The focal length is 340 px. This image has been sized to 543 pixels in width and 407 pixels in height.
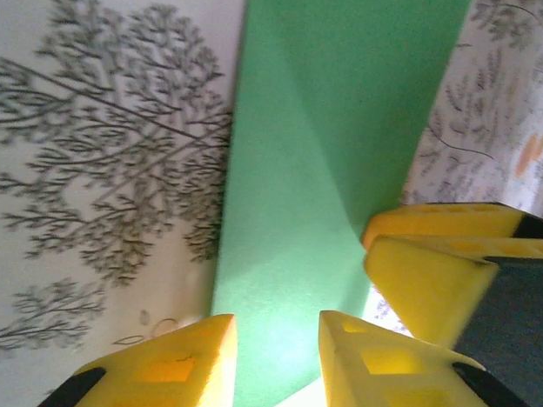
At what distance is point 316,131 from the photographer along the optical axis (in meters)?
0.104

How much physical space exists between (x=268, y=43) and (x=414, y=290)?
3.31 inches

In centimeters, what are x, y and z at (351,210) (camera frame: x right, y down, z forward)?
(3.2, 0.3, 13.4)

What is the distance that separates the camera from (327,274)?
0.139 meters

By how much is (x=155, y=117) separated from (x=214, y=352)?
0.165 ft

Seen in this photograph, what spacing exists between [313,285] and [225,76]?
8.9cm

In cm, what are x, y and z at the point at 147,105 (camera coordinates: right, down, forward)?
(-2.5, -2.0, 6.9)

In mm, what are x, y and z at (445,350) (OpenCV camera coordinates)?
(35, 30, 67)

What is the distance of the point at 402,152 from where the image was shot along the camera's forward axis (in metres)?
0.144

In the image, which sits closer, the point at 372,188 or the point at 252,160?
the point at 252,160

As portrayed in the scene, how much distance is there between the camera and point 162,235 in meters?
0.082

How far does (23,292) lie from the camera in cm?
6.6

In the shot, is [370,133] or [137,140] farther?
[370,133]

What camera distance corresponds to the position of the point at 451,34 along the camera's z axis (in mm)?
136

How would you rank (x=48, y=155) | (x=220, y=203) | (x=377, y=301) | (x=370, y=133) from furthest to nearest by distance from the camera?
(x=377, y=301), (x=370, y=133), (x=220, y=203), (x=48, y=155)

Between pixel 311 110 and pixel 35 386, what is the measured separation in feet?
0.318

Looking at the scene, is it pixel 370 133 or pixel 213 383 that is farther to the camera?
pixel 370 133

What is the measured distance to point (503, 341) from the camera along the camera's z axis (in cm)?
9.4

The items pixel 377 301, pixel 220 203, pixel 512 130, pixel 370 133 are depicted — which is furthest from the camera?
pixel 512 130

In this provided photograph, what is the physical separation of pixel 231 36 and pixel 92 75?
31mm

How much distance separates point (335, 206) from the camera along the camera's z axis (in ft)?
0.411

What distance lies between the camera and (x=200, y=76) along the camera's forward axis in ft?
0.244

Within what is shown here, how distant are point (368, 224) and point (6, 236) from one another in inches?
4.87
